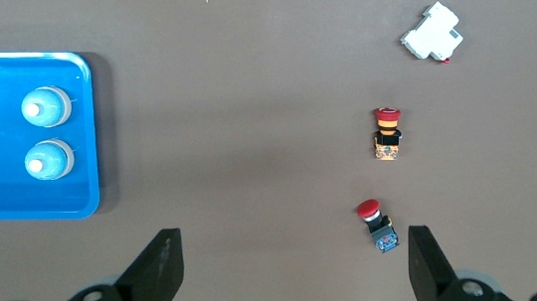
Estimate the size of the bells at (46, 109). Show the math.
True span: about 6.3 cm
Endpoints: (46, 86), (46, 127)
Span in pixels = 127 - 86 = 41 px
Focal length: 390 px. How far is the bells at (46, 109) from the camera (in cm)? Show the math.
Depth = focal length * true span / span in pixels = 390 * 6.3 / 41 = 59.9 cm
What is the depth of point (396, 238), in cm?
60.7
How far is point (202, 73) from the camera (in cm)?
60.6
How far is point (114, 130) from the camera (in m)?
0.62
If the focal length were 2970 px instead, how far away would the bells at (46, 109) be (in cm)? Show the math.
Depth = focal length * true span / span in pixels = 2970 * 6.3 / 41 = 456.4 cm
